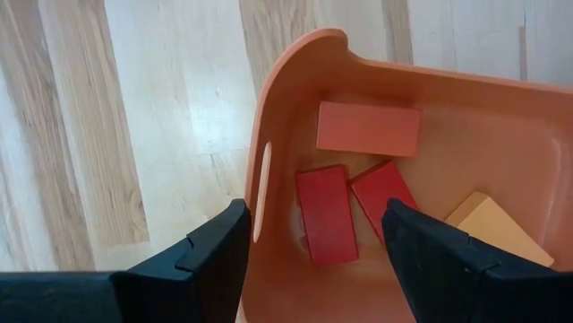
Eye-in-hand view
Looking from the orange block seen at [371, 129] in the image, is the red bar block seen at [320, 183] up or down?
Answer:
down
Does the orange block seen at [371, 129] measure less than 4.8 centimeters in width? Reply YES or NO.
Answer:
YES
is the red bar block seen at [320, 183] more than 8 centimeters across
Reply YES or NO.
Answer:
NO
